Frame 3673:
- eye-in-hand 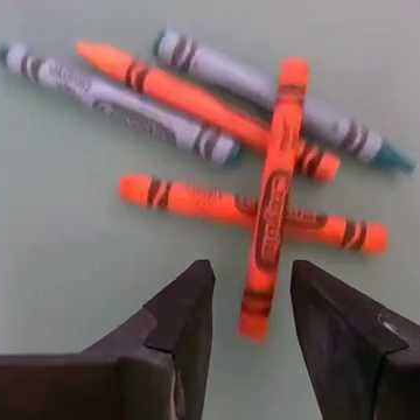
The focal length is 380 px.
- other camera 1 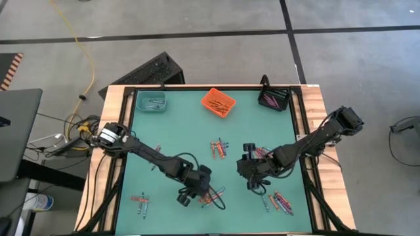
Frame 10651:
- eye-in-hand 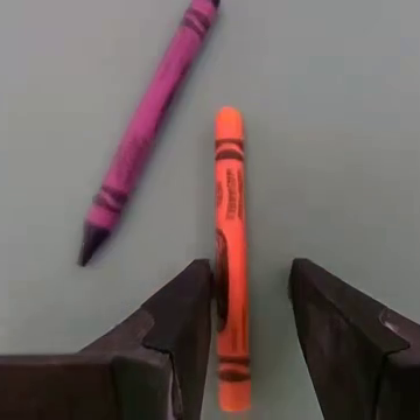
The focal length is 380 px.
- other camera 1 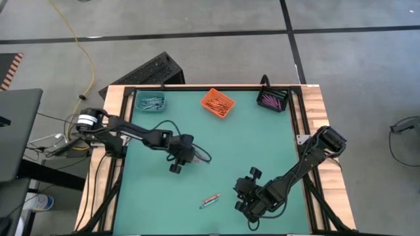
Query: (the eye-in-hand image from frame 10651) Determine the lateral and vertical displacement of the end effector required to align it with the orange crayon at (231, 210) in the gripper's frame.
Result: 0.2 inches to the left, 0.7 inches up.
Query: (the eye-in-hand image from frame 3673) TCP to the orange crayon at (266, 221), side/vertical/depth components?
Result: 0.2 inches to the right, 0.6 inches up, 0.3 inches forward.
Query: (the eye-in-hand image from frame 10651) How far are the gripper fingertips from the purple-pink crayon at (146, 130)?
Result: 2.3 inches.
